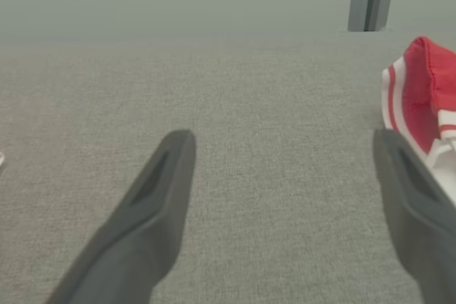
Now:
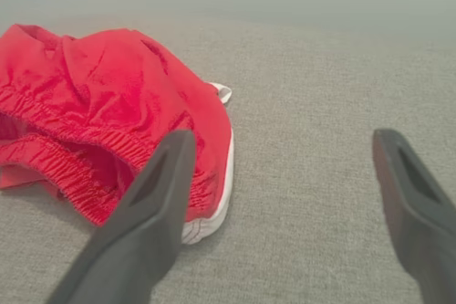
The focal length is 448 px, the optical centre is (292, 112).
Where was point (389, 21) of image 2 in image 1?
[250, 14]
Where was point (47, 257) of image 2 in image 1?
out of view
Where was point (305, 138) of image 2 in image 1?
[100, 206]
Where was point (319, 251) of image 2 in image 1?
out of view
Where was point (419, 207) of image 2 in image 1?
on the gripper
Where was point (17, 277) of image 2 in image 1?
out of view
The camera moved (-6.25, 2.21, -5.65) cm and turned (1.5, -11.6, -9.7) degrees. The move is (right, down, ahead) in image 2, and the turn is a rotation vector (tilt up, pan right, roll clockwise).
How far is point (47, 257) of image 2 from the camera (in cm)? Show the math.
Same point in image 1: out of view, so can't triangulate
Estimated depth ≈ 20.6 cm
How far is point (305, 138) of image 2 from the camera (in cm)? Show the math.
Same point in image 1: (100, 206)
Lens distortion: small
With the camera's turn undone = (100, 206) rotated by (-1.5, 11.6, 9.7) degrees = (186, 187)
Disparity in x = 186 - 305 = -119 px
Pixels from centre = 186 - 292 = -106 px
Depth = (focal length × move right - pixels from centre × move ahead) / disparity = (448 × (-6.25) - (-106) × (-5.65)) / (-119) = (-2800 - 598.9) / (-119) = -3398.9 / (-119) = 28.6 cm
